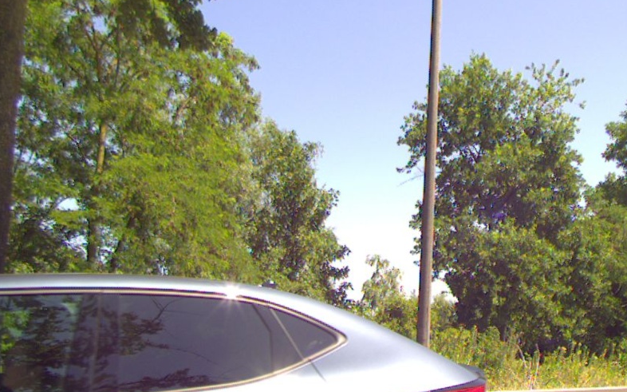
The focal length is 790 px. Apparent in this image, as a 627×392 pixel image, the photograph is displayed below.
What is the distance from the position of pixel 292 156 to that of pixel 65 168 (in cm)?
779

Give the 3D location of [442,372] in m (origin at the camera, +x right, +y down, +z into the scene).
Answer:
(0.59, 0.76, 3.47)

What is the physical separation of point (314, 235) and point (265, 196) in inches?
245

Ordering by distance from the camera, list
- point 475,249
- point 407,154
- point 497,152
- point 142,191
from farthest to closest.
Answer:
point 407,154 > point 497,152 > point 475,249 > point 142,191

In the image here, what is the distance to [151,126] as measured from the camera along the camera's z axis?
21788 mm

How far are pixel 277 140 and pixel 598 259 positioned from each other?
1122cm

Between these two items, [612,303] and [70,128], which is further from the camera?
[612,303]

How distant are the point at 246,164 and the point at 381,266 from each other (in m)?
19.8

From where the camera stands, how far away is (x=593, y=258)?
24254mm

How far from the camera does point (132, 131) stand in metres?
19.4

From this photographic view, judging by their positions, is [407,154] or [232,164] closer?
[232,164]

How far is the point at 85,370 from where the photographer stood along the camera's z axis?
2.84m

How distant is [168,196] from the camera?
61.3 feet

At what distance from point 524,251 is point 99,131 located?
38.7 ft

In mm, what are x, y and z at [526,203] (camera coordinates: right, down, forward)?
(6451, 209, 23622)

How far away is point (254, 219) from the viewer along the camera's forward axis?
3065 centimetres

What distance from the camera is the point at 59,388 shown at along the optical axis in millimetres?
2669

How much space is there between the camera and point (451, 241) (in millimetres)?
22518

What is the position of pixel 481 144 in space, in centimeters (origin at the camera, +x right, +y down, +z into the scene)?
(515, -147, 2406)

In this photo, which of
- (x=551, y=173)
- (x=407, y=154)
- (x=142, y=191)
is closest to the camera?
(x=142, y=191)

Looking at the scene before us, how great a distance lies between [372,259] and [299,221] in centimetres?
2138

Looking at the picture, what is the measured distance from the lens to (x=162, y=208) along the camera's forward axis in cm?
1822

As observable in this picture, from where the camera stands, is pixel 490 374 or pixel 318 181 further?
pixel 318 181
